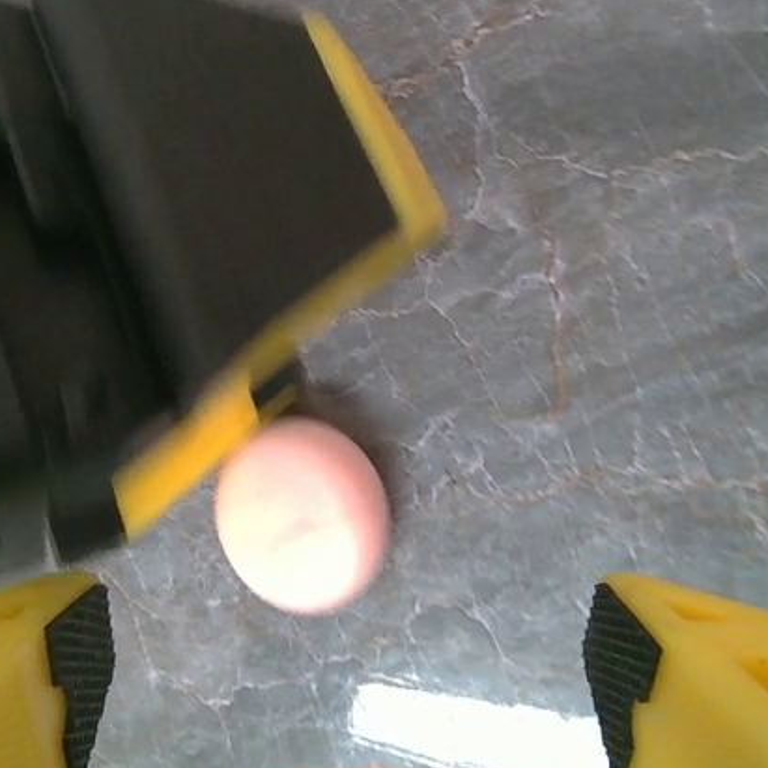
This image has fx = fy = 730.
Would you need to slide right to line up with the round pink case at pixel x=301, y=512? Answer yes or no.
No
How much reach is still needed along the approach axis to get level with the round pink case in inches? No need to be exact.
3 inches
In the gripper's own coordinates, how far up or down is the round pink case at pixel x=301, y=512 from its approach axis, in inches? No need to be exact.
Down: 2 inches
